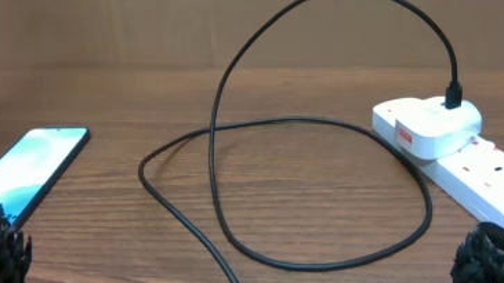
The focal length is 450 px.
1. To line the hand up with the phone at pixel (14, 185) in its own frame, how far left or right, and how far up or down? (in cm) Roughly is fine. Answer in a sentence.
The gripper should go 22 cm left and 19 cm down.
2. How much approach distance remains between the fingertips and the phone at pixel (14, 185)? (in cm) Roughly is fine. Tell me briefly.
Approx. 26 cm.
